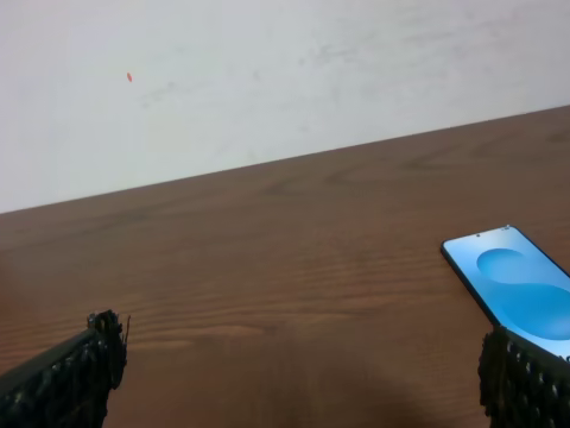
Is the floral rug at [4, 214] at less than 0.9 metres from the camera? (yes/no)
I can't find the floral rug in this picture.
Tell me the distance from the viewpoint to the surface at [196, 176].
0.630 metres.
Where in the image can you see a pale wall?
[273, 71]
